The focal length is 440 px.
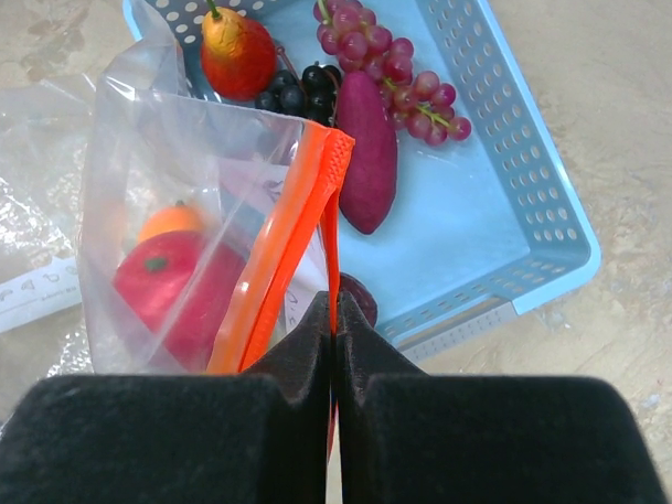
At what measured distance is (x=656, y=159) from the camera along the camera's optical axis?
350 millimetres

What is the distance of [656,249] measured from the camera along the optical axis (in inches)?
13.84

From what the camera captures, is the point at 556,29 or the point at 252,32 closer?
the point at 252,32

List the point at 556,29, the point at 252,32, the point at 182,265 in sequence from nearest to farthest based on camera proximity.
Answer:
the point at 182,265
the point at 252,32
the point at 556,29

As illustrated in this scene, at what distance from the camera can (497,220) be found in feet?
1.152

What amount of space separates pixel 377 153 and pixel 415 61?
0.337 feet

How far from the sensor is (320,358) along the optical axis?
0.292 ft

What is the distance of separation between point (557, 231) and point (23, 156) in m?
0.415

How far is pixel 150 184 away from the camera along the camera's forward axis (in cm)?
23.7

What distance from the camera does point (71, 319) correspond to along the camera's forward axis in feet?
1.179

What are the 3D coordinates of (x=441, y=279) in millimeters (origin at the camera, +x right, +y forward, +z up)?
(86, 353, -22)

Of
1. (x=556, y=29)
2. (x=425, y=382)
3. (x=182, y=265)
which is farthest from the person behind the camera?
(x=556, y=29)

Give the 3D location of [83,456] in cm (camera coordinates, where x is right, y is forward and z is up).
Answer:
(-1.8, 3.1, -1.5)

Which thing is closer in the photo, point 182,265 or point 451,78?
point 182,265

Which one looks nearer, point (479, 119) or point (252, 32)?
point (252, 32)

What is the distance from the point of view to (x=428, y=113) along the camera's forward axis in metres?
0.328

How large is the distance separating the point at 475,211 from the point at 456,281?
0.195ft

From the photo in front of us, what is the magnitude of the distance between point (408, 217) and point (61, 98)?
0.296 m

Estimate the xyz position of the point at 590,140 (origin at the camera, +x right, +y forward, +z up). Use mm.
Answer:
(209, 351, 91)

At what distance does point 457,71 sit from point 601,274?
20.3 cm

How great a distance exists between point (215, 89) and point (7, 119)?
17.2cm

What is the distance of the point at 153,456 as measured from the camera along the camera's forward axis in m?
0.031

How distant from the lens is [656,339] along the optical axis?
0.353 metres
